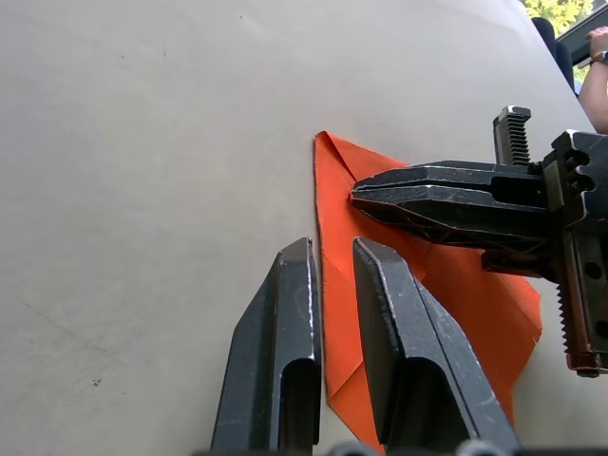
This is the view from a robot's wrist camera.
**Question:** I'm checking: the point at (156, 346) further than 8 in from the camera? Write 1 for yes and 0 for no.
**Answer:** 0

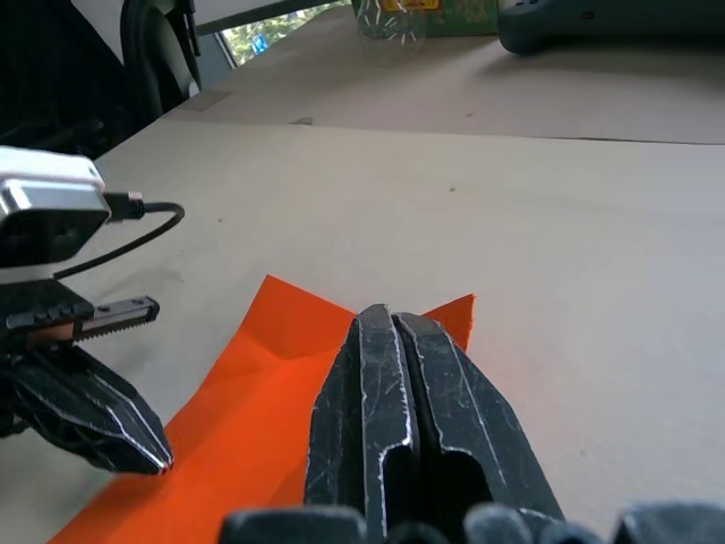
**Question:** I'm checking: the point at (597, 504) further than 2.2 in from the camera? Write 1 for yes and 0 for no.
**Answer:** 1

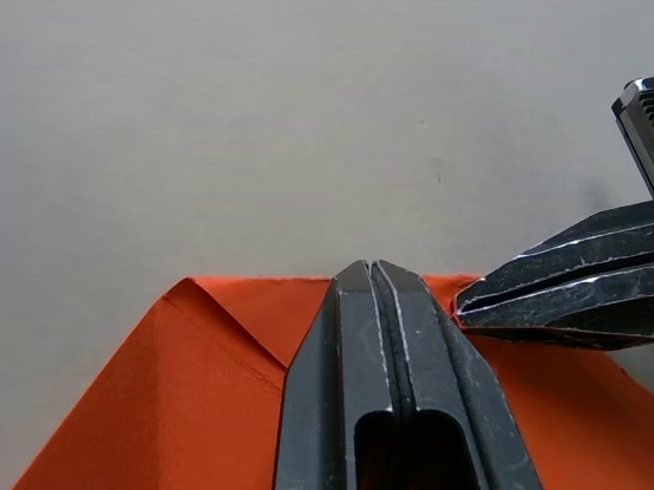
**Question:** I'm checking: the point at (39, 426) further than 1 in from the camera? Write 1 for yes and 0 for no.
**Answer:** 1

